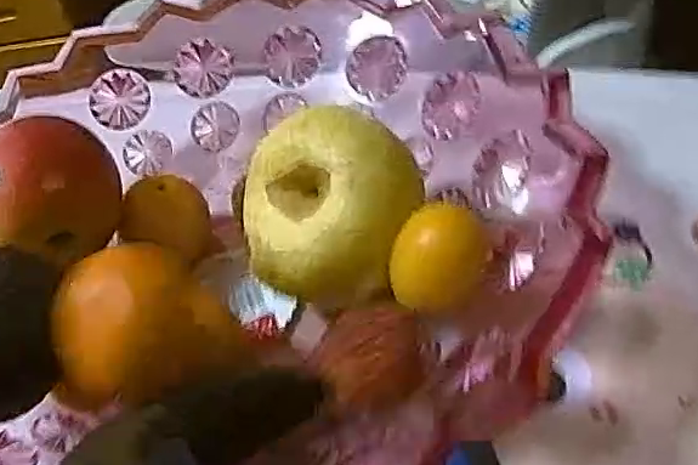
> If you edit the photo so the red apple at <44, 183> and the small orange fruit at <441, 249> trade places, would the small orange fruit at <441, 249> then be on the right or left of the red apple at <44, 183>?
Left.
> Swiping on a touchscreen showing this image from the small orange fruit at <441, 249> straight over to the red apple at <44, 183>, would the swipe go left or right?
Left.
